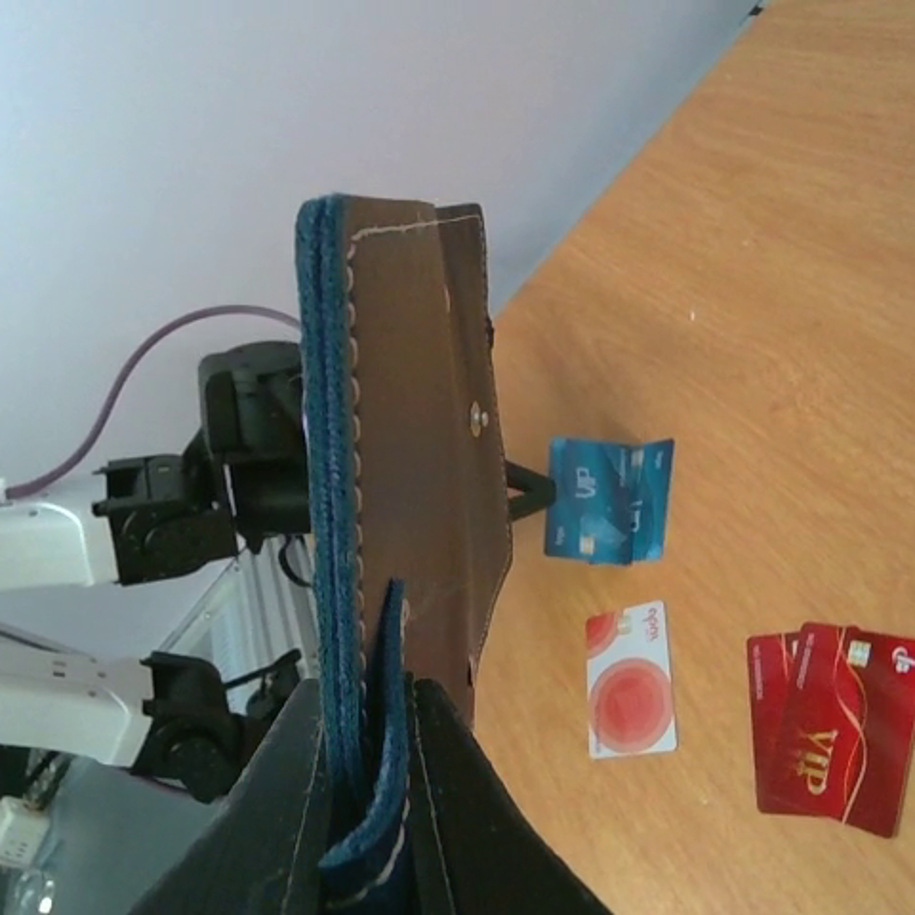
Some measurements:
Q1. Will a move to the left bring the gripper farther from the red card at <837, 763>?
A1. Yes.

Q2. Is the red circle at <630, 696> farther left than the robot hand?
A2. No.

